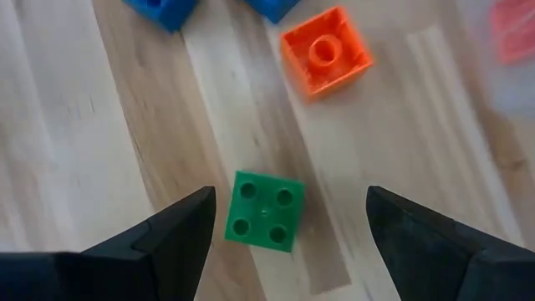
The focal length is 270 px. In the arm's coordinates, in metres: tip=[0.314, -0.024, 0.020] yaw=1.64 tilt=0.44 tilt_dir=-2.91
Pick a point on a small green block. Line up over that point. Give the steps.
Small green block: at (263, 211)
Going straight down, the gripper lands at: (294, 197)
Offset right in the image ≈ -0.014 m
Offset up in the image ≈ -0.006 m
Image right, in the arm's axes = (cos(yaw), sin(yaw)) = (cos(1.64), sin(1.64)) = (-0.069, 0.998)
Image up, in the arm's axes = (-sin(yaw), cos(yaw)) = (-0.998, -0.069)
Move = offset right × image right + offset up × image up = -0.014 × (-0.069, 0.998) + (-0.006) × (-0.998, -0.069) = (0.007, -0.014) m
New position = tip + move = (0.314, -0.024) + (0.007, -0.014) = (0.321, -0.038) m
Length of the move = √(0.007² + (-0.014)²) = 0.016 m
Lined up before moving (within 0.02 m)? 0.016 < 0.02, so yes
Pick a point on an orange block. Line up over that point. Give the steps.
Orange block: at (325, 51)
Going straight down, the gripper lands at: (294, 197)
Offset right in the image ≈ 0.016 m
Offset up in the image ≈ 0.068 m
Image right, in the arm's axes = (cos(yaw), sin(yaw)) = (cos(1.64), sin(1.64)) = (-0.069, 0.998)
Image up, in the arm's axes = (-sin(yaw), cos(yaw)) = (-0.998, -0.069)
Move = offset right × image right + offset up × image up = 0.016 × (-0.069, 0.998) + 0.068 × (-0.998, -0.069) = (-0.069, 0.011) m
New position = tip + move = (0.314, -0.024) + (-0.069, 0.011) = (0.245, -0.013) m
Length of the move = √((-0.069)² + 0.011²) = 0.070 m
Lined up before moving (within 0.02 m)? 0.070 ≥ 0.02, so no
